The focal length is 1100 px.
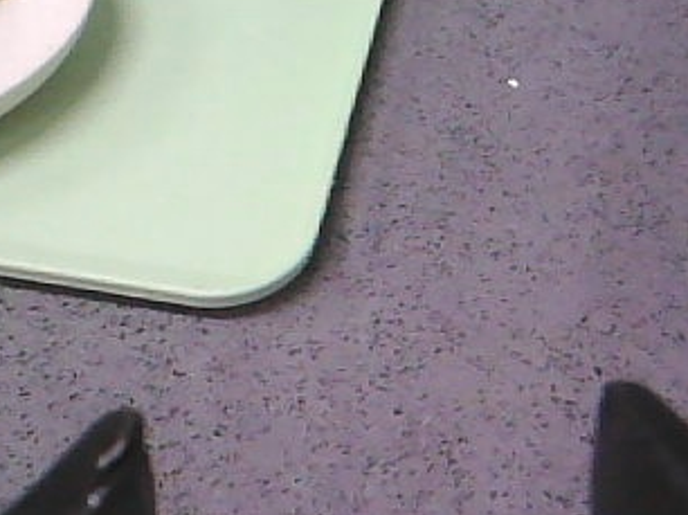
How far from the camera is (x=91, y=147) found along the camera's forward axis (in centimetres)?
41.8

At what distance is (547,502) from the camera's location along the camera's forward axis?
0.327 metres

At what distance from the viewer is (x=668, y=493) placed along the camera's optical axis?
9.1 cm

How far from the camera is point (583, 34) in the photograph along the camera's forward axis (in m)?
0.478

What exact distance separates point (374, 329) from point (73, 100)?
0.526ft

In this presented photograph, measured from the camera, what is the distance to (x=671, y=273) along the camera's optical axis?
38.7 cm

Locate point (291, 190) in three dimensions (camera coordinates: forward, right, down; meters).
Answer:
(0.405, -0.019, -0.025)

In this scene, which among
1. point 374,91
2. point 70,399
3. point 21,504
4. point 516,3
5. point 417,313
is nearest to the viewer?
point 21,504

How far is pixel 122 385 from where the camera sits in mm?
350

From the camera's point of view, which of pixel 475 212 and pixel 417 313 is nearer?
pixel 417 313

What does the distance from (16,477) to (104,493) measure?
0.248 metres

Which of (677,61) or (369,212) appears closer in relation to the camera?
(369,212)

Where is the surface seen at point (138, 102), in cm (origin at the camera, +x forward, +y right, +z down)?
(43.5, -8.1, -6.1)

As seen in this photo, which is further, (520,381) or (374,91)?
(374,91)

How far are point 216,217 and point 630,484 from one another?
0.306 metres

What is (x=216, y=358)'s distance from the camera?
0.358m

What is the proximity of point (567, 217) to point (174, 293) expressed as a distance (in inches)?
5.75

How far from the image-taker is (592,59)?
0.466 metres

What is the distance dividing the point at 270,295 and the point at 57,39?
159 mm

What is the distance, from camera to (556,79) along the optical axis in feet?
1.497

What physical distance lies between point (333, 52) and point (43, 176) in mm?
131

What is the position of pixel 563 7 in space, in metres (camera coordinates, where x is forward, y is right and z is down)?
(0.491, 0.099, -0.112)

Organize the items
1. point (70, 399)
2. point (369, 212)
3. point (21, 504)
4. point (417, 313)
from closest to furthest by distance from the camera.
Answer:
point (21, 504) < point (70, 399) < point (417, 313) < point (369, 212)
